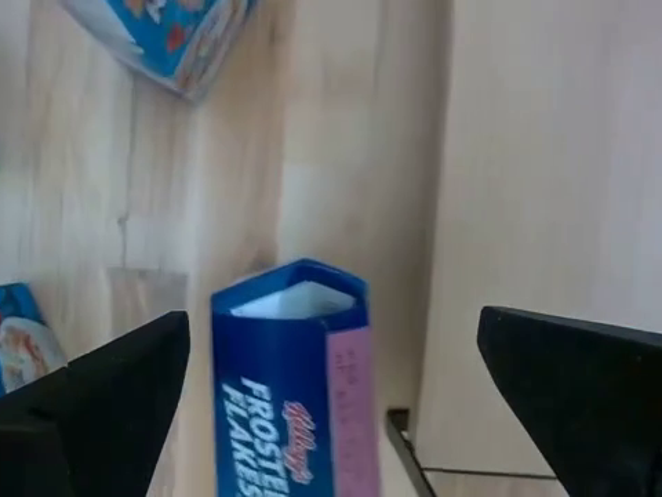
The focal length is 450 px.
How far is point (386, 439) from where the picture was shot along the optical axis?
0.231m

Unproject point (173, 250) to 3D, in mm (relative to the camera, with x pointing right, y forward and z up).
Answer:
(-80, 220, -1)

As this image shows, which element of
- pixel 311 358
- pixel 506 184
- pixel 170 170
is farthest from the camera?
pixel 170 170

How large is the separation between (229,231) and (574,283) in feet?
0.522

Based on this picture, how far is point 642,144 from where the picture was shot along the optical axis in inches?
7.95

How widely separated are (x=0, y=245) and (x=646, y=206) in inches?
11.87

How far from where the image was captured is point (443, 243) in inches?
7.57

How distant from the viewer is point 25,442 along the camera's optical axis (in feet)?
0.166

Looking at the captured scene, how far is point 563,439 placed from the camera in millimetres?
84

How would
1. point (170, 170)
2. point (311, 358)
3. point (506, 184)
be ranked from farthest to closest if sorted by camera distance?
point (170, 170), point (506, 184), point (311, 358)

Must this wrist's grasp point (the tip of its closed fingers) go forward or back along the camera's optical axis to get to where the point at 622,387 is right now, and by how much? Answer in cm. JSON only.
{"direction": "back", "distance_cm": 4.0}

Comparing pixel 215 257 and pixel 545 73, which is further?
pixel 215 257

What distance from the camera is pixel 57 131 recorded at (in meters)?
0.213

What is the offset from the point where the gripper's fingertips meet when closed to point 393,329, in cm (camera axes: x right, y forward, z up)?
(3.1, 12.4, -2.2)

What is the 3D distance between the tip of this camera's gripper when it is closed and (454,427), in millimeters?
113

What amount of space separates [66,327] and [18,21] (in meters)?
0.156

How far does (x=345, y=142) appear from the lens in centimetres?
23.0

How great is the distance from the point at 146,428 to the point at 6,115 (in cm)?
20.8

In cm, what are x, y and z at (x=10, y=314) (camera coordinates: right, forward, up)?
(-14.9, 19.3, -3.0)

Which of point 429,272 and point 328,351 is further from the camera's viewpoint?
point 429,272

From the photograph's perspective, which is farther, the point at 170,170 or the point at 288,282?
the point at 170,170

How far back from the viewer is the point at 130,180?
0.713ft

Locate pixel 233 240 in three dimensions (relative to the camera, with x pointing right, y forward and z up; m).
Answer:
(-0.050, 0.224, 0.004)

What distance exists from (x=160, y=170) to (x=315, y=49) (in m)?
0.100

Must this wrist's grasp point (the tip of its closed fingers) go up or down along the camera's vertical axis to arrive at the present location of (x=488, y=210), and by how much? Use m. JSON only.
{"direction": "up", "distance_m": 0.036}

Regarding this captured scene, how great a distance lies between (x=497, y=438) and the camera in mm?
196

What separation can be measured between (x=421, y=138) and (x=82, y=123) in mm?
173
